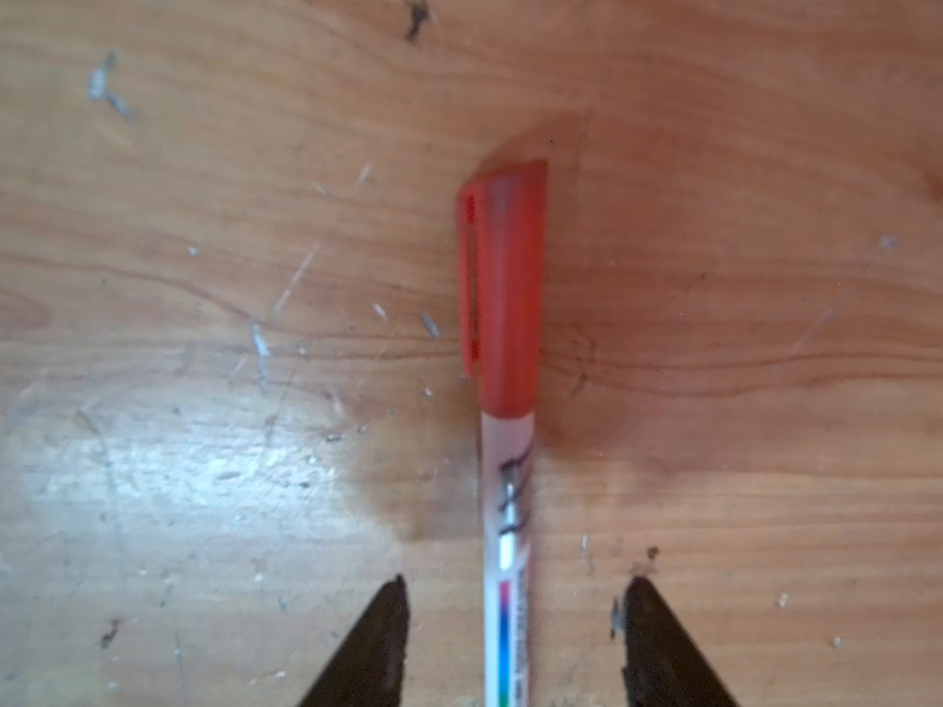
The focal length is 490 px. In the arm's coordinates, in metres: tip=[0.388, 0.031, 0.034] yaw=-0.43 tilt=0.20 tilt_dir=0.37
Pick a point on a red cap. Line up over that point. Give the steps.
Red cap: pixel (505, 307)
Where the gripper would land: (504, 568)
Gap right in the picture ≈ 0.000 m
Gap up in the picture ≈ 0.054 m
Picture right, in the arm's axes = (cos(yaw), sin(yaw)) = (cos(-0.43), sin(-0.43)) = (0.909, -0.417)
Picture up, in the arm's axes = (-sin(yaw), cos(yaw)) = (0.417, 0.909)
Move = gap right · picture right + gap up · picture up = 0.000 · (0.909, -0.417) + 0.054 · (0.417, 0.909) = (0.023, 0.049) m
Goal = tip + move = (0.388, 0.031) + (0.023, 0.049) = (0.411, 0.080) m
Length of the move = √(0.023² + 0.049²) = 0.054 m
Lined up already (within 0.02 m)? 0.054 ≥ 0.02, so no
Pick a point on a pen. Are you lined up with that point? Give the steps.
Pen: pixel (500, 229)
Where the gripper would land: (504, 568)
Gap right in the picture ≈ -0.001 m
Gap up in the picture ≈ 0.067 m
Picture right, in the arm's axes = (cos(yaw), sin(yaw)) = (cos(-0.43), sin(-0.43)) = (0.909, -0.417)
Picture up, in the arm's axes = (-sin(yaw), cos(yaw)) = (0.417, 0.909)
Move = gap right · picture right + gap up · picture up = -0.001 · (0.909, -0.417) + 0.067 · (0.417, 0.909) = (0.027, 0.061) m
Goal = tip + move = (0.388, 0.031) + (0.027, 0.061) = (0.415, 0.092) m
Length of the move = √(0.027² + 0.061²) = 0.067 m
Lined up (within 0.02 m)? 0.067 ≥ 0.02, so no
